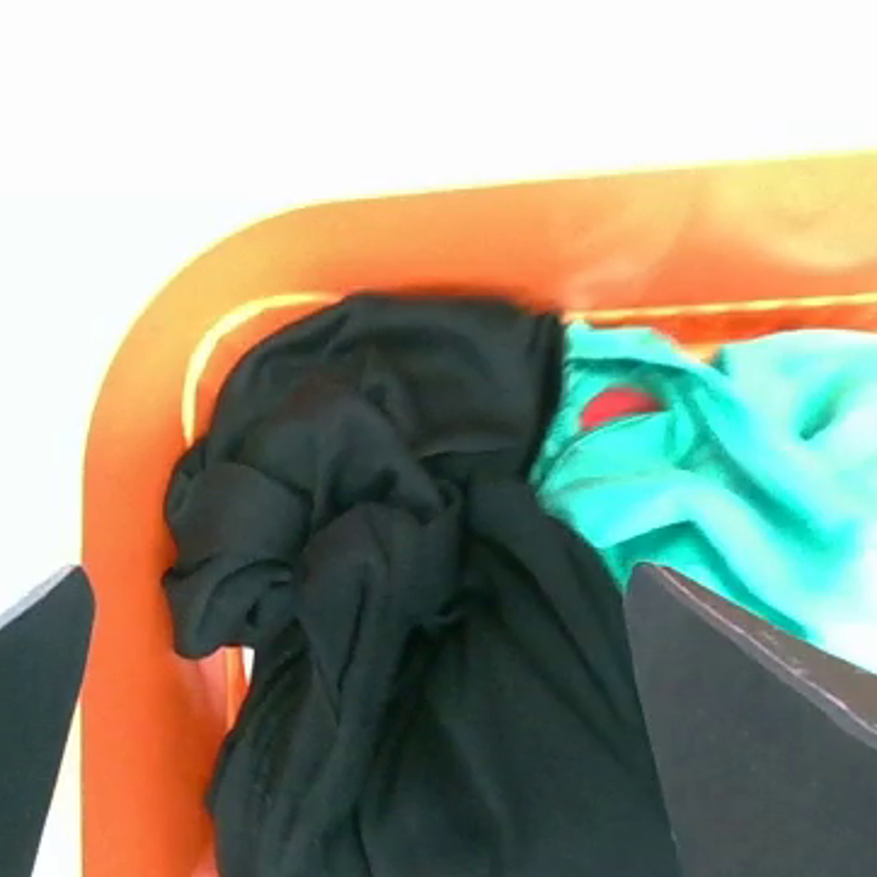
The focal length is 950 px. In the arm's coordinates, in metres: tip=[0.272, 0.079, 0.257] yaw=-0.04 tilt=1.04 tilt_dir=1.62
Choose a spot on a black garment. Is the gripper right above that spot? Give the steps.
Black garment: at (444, 839)
Where the gripper would land: (416, 606)
Gap right in the image ≈ 0.006 m
Gap up in the image ≈ -0.057 m
Image right, in the arm's axes = (cos(yaw), sin(yaw)) = (cos(-0.04), sin(-0.04)) = (0.999, -0.040)
Image up, in the arm's axes = (-sin(yaw), cos(yaw)) = (0.040, 0.999)
Move = gap right × image right + gap up × image up = 0.006 × (0.999, -0.040) + (-0.057) × (0.040, 0.999) = (0.004, -0.057) m
Goal = tip + move = (0.272, 0.079) + (0.004, -0.057) = (0.276, 0.022) m
Length of the move = √(0.004² + (-0.057)²) = 0.057 m
Lined up (within 0.02 m)? 0.057 ≥ 0.02, so no
